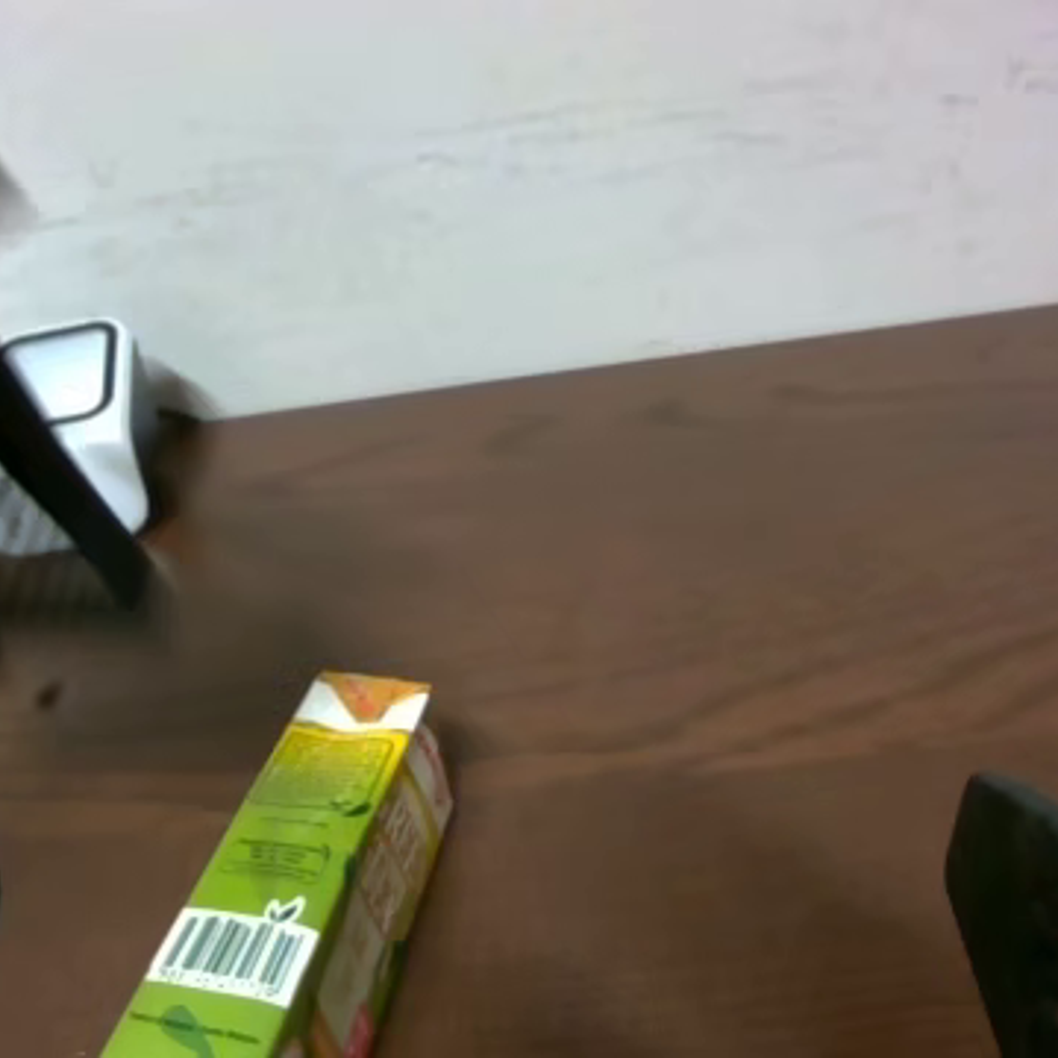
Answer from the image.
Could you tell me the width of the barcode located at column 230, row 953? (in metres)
Maybe 0.017 m.
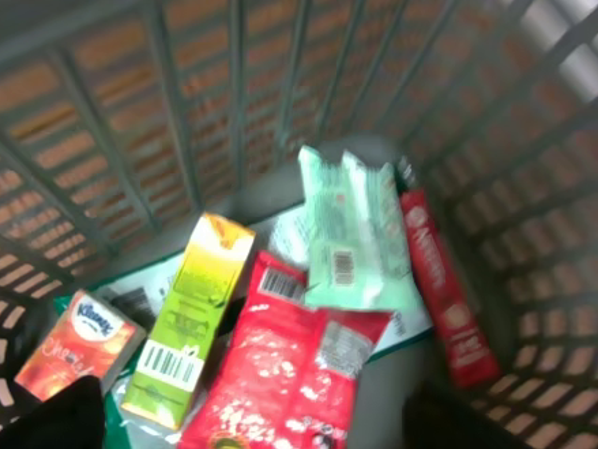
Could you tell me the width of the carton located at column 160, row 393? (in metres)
Maybe 0.036 m.
